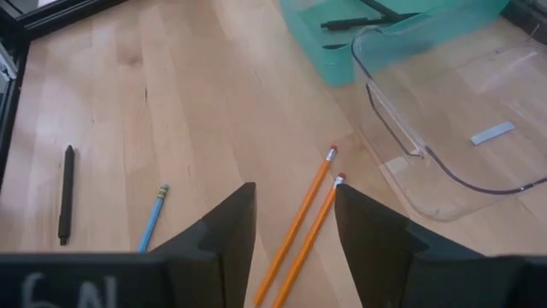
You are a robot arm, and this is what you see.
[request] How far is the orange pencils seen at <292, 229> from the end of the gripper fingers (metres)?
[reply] about 0.172 meters
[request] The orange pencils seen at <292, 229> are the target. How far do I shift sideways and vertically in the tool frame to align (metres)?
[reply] right by 0.009 meters and down by 0.109 meters
